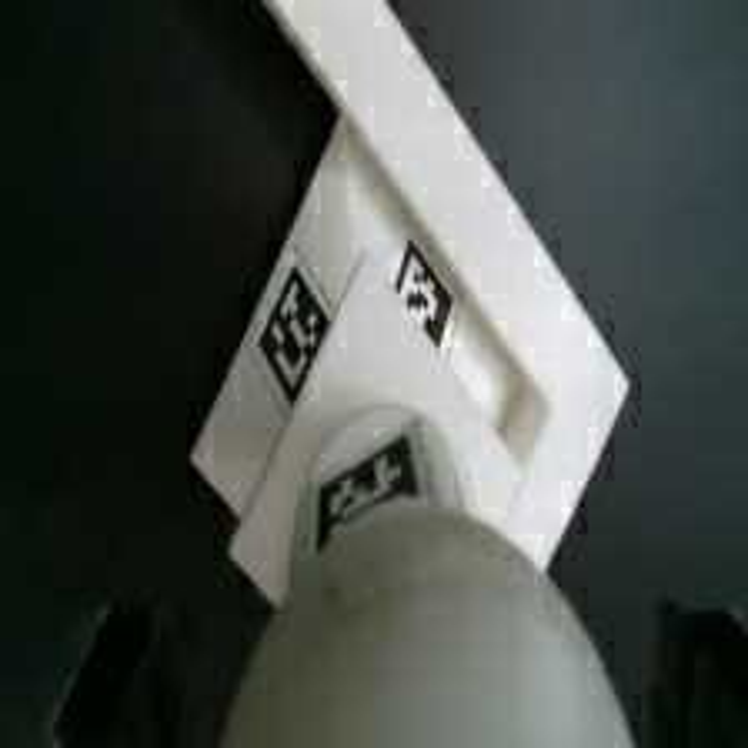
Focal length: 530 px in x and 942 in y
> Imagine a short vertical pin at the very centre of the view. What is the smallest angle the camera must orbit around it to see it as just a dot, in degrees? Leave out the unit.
14
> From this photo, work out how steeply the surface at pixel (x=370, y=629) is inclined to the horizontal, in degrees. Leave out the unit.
69
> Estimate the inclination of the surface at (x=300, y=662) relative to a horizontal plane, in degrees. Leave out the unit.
71
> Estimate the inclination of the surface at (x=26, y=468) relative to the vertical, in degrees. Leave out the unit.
90
